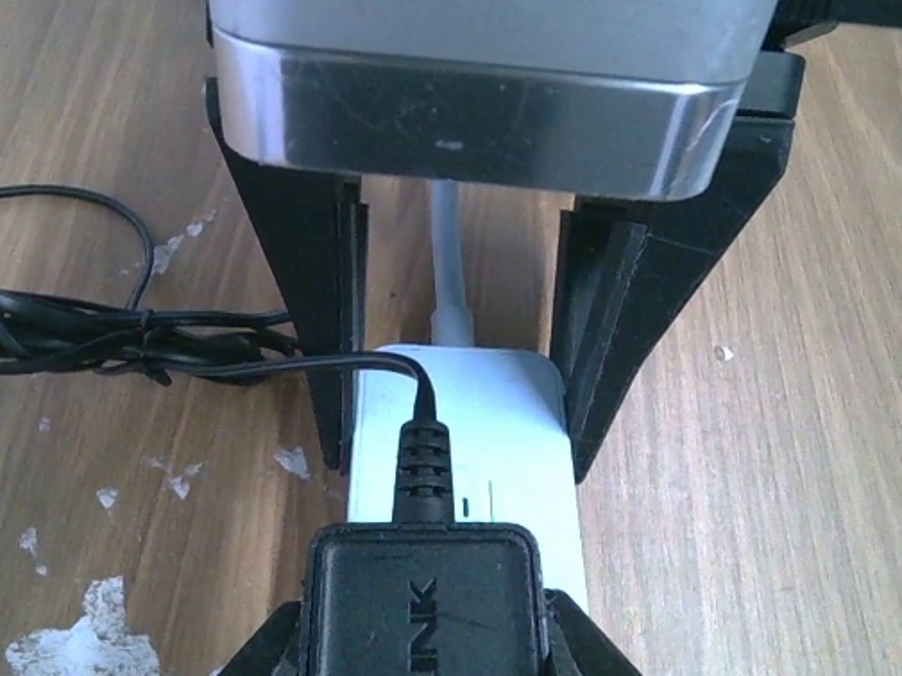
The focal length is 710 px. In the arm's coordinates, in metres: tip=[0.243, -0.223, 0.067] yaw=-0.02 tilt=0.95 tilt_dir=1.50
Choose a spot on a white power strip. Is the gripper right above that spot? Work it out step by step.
White power strip: at (498, 397)
Going straight down, the gripper lands at: (427, 640)
Offset right in the picture: about 0.017 m
Offset up in the picture: about 0.052 m
Picture right, in the arm's axes = (cos(yaw), sin(yaw)) = (cos(-0.02), sin(-0.02)) = (1.000, -0.020)
Picture up, in the arm's axes = (-sin(yaw), cos(yaw)) = (0.020, 1.000)
Move = offset right * picture right + offset up * picture up = 0.017 * (1.000, -0.020) + 0.052 * (0.020, 1.000) = (0.018, 0.052) m
Target = tip + move = (0.243, -0.223) + (0.018, 0.052) = (0.261, -0.171) m
Length of the move = sqrt(0.018^2 + 0.052^2) = 0.055 m
Lined up (within 0.02 m)? 0.055 >= 0.02, so no
